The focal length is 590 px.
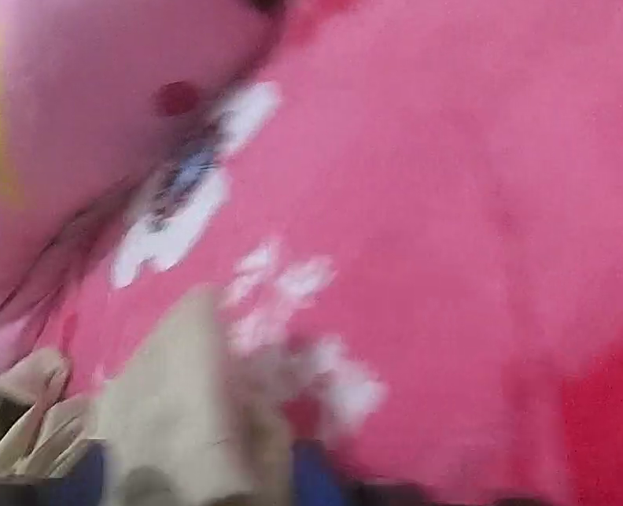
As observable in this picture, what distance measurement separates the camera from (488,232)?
0.595 ft

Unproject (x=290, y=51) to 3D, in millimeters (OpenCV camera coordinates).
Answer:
(-12, -160, 449)

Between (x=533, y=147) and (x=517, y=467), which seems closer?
(x=517, y=467)

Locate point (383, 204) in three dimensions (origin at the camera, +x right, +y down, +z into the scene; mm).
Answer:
(29, -19, 233)

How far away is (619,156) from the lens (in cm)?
15.1

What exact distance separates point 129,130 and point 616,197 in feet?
1.494

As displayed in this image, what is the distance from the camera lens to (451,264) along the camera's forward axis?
7.37 inches

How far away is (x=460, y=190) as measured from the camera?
0.665 feet

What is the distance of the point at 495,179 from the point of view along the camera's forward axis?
0.191 m

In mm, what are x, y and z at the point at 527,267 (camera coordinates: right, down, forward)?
(62, 3, 161)

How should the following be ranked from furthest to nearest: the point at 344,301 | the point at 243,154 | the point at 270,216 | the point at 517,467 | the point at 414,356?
the point at 243,154, the point at 270,216, the point at 344,301, the point at 414,356, the point at 517,467

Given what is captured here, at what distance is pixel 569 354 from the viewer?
134mm

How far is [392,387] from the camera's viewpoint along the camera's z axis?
17.6 cm

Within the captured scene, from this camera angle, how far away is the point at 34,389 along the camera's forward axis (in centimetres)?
41.0

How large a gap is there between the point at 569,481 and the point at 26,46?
49.5 cm

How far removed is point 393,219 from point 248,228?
126 millimetres

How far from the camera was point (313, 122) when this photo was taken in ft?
1.101

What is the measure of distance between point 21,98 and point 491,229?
43.5 cm

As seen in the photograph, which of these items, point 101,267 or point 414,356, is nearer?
point 414,356

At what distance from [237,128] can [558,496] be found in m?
0.386

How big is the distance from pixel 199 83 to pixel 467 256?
38.2cm

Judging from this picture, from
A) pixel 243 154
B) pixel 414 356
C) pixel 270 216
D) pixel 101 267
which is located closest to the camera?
pixel 414 356

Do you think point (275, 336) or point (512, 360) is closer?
point (512, 360)
